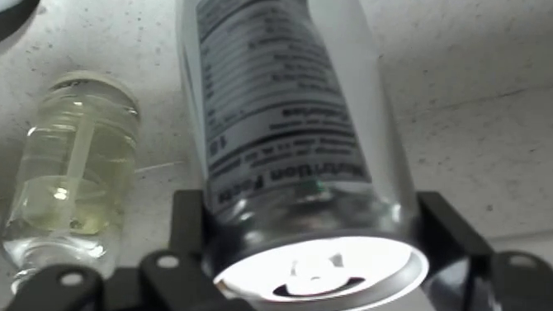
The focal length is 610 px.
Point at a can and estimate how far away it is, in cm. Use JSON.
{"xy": [314, 253], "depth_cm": 14.0}
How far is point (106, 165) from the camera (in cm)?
37.4
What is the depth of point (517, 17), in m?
0.344
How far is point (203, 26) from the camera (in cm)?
17.8
